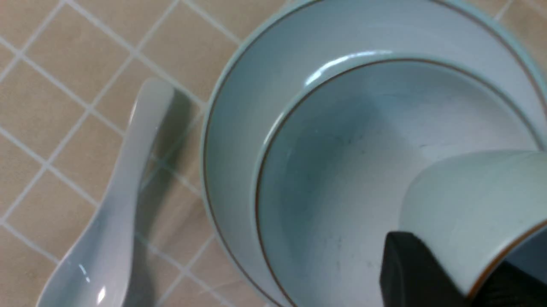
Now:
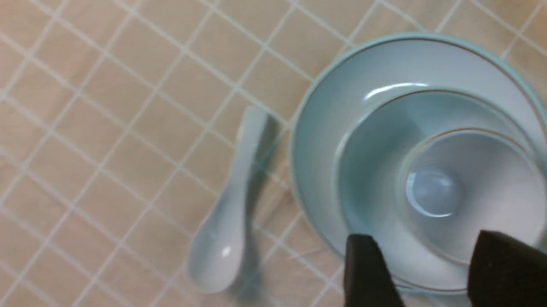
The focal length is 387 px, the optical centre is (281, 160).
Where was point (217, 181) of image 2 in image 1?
[101, 183]
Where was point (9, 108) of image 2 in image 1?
out of view
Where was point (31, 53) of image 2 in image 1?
out of view
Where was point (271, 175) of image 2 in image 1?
[178, 176]
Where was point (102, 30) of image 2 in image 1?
out of view
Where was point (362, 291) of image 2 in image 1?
on the gripper
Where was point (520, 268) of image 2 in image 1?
on the gripper
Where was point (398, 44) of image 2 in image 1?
out of view
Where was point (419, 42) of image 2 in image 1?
out of view
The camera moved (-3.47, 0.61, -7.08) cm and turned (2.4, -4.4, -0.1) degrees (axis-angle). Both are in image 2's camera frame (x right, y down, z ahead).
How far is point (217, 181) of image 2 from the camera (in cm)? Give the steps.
Same point in image 1: (101, 183)
Lens distortion: small
Corrected for the turn = (101, 183) rotated by (-2.4, 4.4, 0.1) degrees = (135, 198)
Parallax in x = 135 - 217 = -82 px
Pixels from centre = 135 - 281 = -146 px
Depth = (focal length * move right - pixels from centre * move ahead) / parallax = (387 * (-3.47) - (-146) * (-7.08)) / (-82) = (-1342.89 - 1033.68) / (-82) = -2376.57 / (-82) = 29.0 cm
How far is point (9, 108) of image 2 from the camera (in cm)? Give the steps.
Same point in image 1: out of view, so can't triangulate
Depth by eye ~ 30.5 cm
